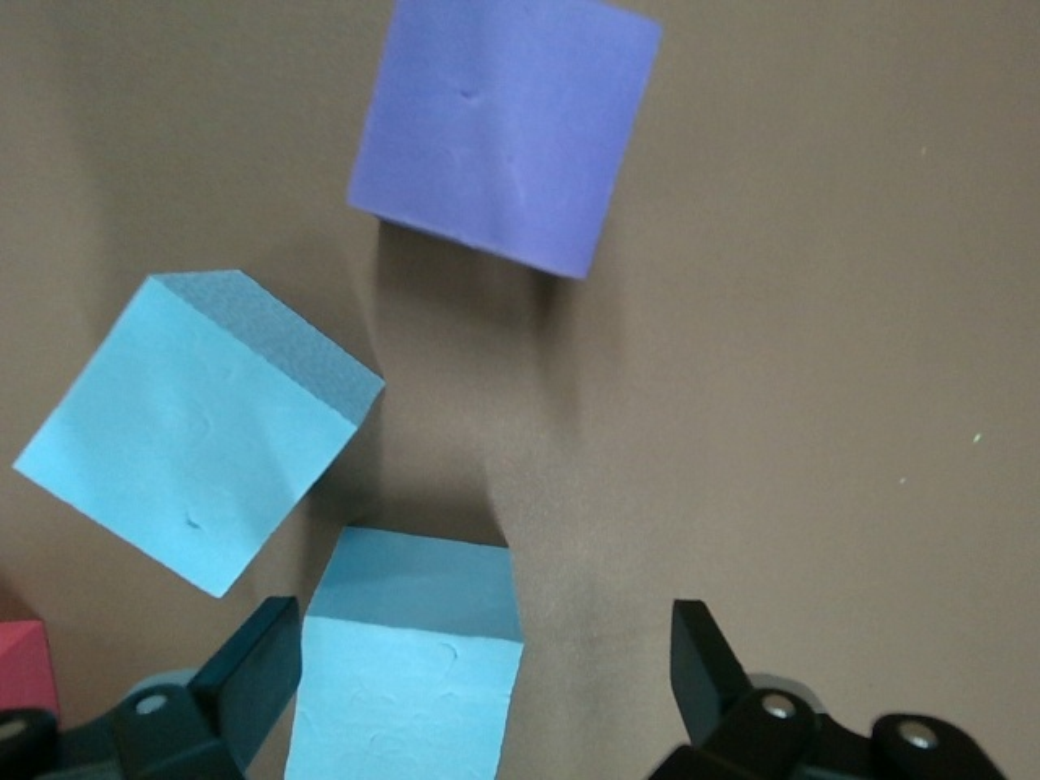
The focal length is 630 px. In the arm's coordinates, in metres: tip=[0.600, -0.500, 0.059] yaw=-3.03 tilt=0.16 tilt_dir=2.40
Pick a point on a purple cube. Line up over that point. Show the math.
Purple cube: at (504, 106)
Spot straight below the gripper: (476, 528)
Offset right in the image ≈ 0.009 m
Offset up in the image ≈ 0.130 m
Image right, in the arm's axes = (cos(yaw), sin(yaw)) = (cos(-3.03), sin(-3.03)) = (-0.994, -0.111)
Image up, in the arm's axes = (-sin(yaw), cos(yaw)) = (0.111, -0.994)
Move = offset right * image right + offset up * image up = 0.009 * (-0.994, -0.111) + 0.130 * (0.111, -0.994) = (0.005, -0.130) m
Goal = tip + move = (0.600, -0.500) + (0.005, -0.130) = (0.605, -0.630) m
Distance to move = sqrt(0.005^2 + (-0.130)^2) = 0.130 m
Lined up before moving (within 0.02 m)? 0.130 >= 0.02, so no
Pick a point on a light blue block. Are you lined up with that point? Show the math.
Light blue block: at (215, 405)
Spot straight below the gripper: (476, 528)
Offset right in the image ≈ -0.065 m
Offset up in the image ≈ 0.062 m
Image right, in the arm's axes = (cos(yaw), sin(yaw)) = (cos(-3.03), sin(-3.03)) = (-0.994, -0.111)
Image up, in the arm's axes = (-sin(yaw), cos(yaw)) = (0.111, -0.994)
Move = offset right * image right + offset up * image up = -0.065 * (-0.994, -0.111) + 0.062 * (0.111, -0.994) = (0.071, -0.054) m
Goal = tip + move = (0.600, -0.500) + (0.071, -0.054) = (0.671, -0.554) m
Distance to move = sqrt(0.071^2 + (-0.054)^2) = 0.089 m
Lined up (within 0.02 m)? 0.089 >= 0.02, so no
